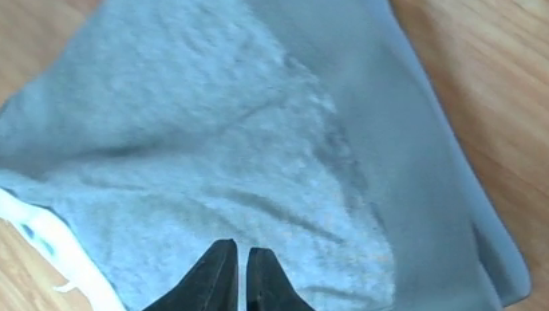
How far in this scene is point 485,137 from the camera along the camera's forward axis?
168mm

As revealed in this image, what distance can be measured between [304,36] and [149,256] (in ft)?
0.412

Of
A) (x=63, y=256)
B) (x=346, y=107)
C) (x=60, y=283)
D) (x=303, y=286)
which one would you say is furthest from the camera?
(x=60, y=283)

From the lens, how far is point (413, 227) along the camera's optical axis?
0.593 ft

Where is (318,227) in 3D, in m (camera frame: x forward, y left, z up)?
(0.204, -0.015, -0.026)

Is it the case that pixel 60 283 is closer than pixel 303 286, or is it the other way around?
pixel 303 286

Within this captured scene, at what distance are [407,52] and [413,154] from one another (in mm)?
31

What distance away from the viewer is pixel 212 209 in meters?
0.230

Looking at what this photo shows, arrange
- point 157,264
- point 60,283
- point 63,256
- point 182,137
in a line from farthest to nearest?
point 60,283 > point 63,256 > point 157,264 > point 182,137

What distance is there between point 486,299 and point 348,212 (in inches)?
2.02

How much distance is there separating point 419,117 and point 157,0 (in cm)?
11.2

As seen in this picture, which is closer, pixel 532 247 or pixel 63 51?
pixel 532 247

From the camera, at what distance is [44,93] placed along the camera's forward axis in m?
0.274

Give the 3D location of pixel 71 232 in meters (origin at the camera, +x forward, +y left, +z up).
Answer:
(0.284, 0.102, -0.039)

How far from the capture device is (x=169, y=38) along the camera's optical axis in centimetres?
22.2

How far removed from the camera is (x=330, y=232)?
0.201m

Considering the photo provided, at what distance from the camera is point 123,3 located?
0.766 feet

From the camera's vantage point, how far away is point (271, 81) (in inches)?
7.95

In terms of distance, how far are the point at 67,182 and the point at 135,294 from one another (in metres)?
0.062

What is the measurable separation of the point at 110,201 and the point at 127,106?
4.8cm

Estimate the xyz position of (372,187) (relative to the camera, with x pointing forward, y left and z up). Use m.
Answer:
(0.186, -0.032, -0.010)

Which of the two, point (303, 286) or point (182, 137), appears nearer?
point (303, 286)

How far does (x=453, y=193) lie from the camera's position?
0.172m
